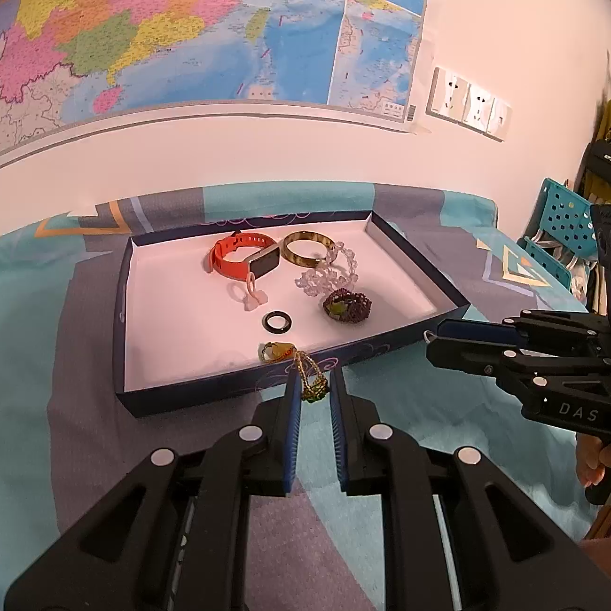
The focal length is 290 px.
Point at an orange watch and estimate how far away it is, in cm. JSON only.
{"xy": [262, 262], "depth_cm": 26.7}
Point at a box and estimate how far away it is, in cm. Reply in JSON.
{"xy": [186, 340], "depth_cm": 20.9}
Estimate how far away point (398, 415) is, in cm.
19.1
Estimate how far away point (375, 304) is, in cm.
27.4
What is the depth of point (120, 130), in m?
0.23
